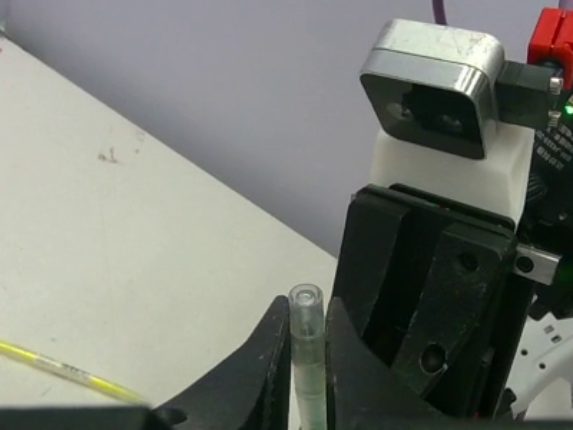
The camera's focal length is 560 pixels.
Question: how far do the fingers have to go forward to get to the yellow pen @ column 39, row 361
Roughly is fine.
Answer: Estimated 156 mm.

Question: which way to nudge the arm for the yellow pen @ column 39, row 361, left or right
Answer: My answer: left.

